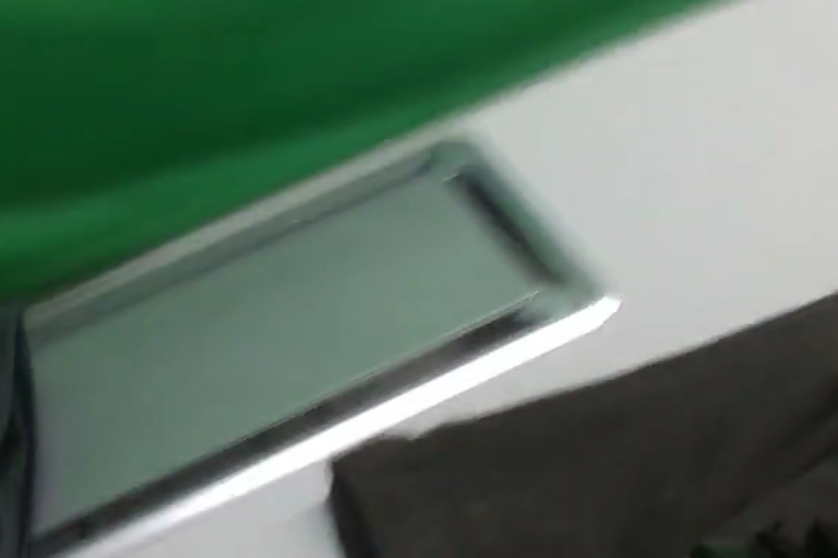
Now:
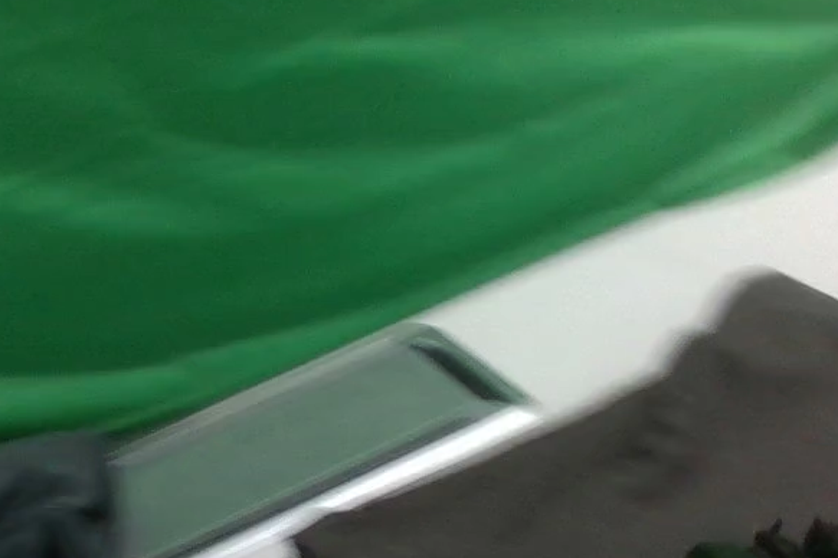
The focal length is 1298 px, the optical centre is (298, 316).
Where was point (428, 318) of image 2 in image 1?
[469, 123]
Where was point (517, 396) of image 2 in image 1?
[592, 277]
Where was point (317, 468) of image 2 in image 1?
[319, 378]
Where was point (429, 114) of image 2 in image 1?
out of view
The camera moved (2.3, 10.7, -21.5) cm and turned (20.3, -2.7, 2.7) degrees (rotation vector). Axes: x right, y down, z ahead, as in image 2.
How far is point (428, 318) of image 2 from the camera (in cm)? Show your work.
Same point in image 1: (469, 123)
Lens distortion: small
Without the rotation = (469, 123) rotated by (-20.3, 2.7, -2.7) degrees = (536, 579)
Disparity in y = 579 − 318 = 261 px
Pixels from centre = 579 − 316 = 263 px
Depth = (focal length × move down − pixels from centre × move ahead) ÷ disparity = (1298 × 10.7 − 263 × (-21.5)) ÷ 261 = (13888.6 − (-5654.5)) ÷ 261 = 19543.1 ÷ 261 = 74.9 cm
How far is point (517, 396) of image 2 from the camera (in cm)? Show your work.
Same point in image 1: (592, 277)
Lens distortion: small
Without the rotation = (592, 277) rotated by (-20.3, 2.7, -2.7) degrees = (684, 738)
Disparity in y = 738 − 396 = 342 px
Pixels from centre = 738 − 316 = 422 px
Depth = (focal length × move down − pixels from centre × move ahead) ÷ disparity = (1298 × 10.7 − 422 × (-21.5)) ÷ 342 = (13888.6 − (-9073)) ÷ 342 = 22961.6 ÷ 342 = 67.1 cm
